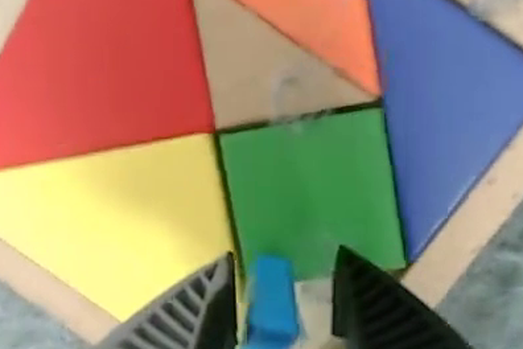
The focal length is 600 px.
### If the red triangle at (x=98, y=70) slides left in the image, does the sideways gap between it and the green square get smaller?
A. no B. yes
A

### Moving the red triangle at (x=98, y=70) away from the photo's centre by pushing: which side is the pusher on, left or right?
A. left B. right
B

